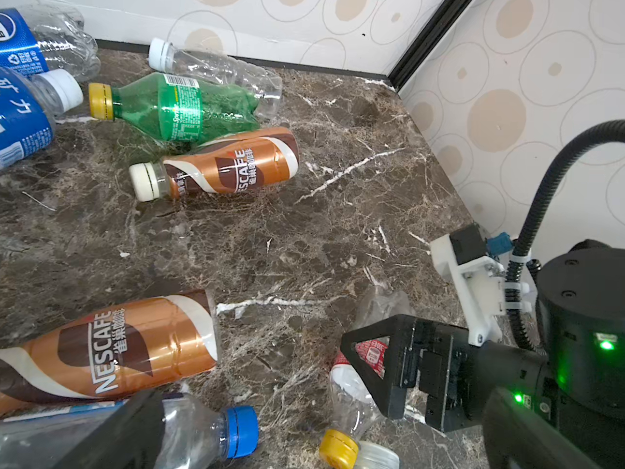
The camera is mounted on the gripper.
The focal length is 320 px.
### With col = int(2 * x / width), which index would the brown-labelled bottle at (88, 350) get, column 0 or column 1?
Column 0.

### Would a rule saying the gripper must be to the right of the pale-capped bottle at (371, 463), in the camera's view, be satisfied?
No.

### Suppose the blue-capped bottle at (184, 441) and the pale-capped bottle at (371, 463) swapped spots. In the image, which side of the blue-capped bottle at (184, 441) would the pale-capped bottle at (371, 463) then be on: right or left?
Left.

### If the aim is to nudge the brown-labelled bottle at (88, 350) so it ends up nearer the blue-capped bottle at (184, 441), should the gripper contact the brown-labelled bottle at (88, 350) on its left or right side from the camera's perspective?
Left.

